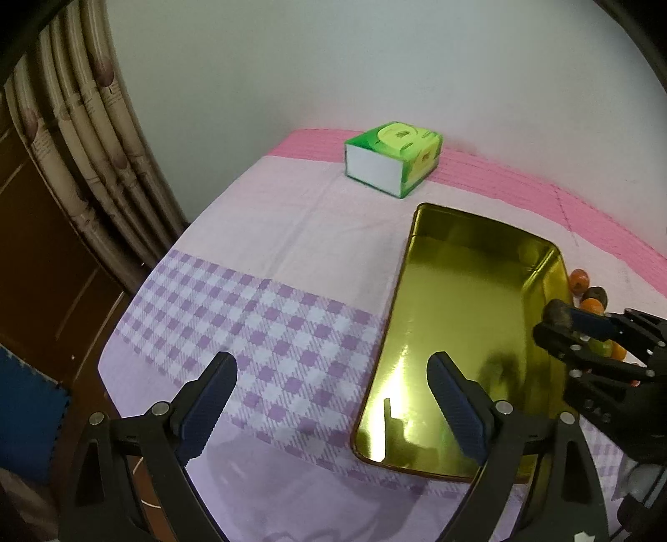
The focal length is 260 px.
Input: Which one is closer to the lens, the table @ column 267, row 259 or pixel column 516, row 362, in this image? Answer in a sentence.
Output: Pixel column 516, row 362 is nearer.
Input: quick check: pixel column 292, row 81 or pixel column 268, row 296 closer to cam? Tell me briefly.
Output: Should be pixel column 268, row 296.
Input: How far do you reckon pixel column 516, row 362 is from the table @ column 267, row 259? Answer in a sentence.
Output: That's roughly 279 mm.
Input: What's the range from the camera to pixel column 385, row 412? Answer in a sentence.
Output: The depth is 179 mm.
Input: From this vantage point, how far off is pixel column 478, row 355? Answer in a sentence.
Output: The depth is 197 mm.
Input: Give the 3D distance separating pixel column 385, row 412 and pixel column 478, row 355. Answer in a sentence.
Output: The distance is about 97 mm.
Input: what is distance of pixel column 114, row 247 to the camera
Tell me briefly.
Output: About 718 mm from the camera.
Input: From pixel column 142, row 116, how far is pixel column 114, row 247? Answer in a sentence.
Output: I'd say 504 mm.
